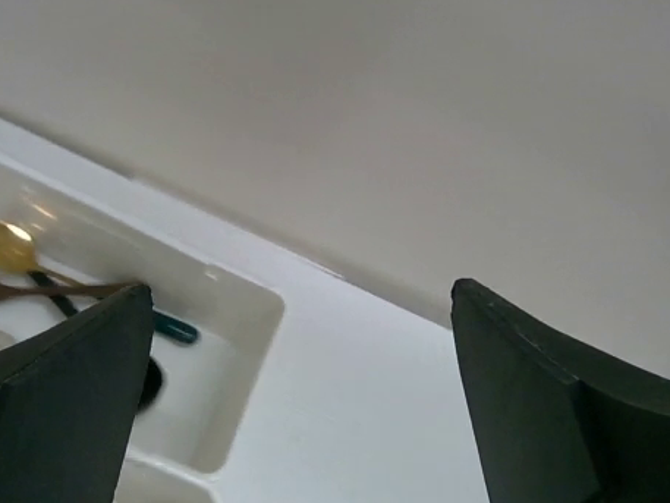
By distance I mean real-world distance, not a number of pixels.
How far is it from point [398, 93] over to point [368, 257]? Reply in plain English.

Just about 187 millimeters.

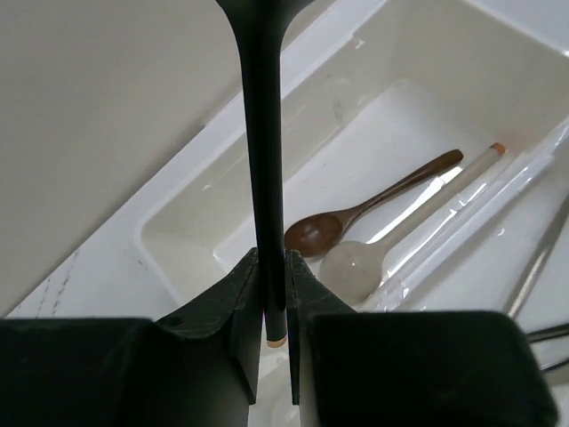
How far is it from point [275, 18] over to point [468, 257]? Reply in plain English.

Just about 240 millimeters.

